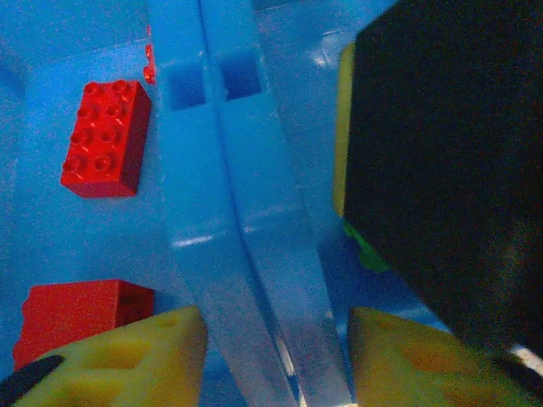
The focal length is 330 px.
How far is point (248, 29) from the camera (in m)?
0.064
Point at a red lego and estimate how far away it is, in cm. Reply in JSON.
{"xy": [103, 164], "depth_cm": 16.8}
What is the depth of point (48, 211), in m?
0.181
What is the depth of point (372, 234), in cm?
6.5
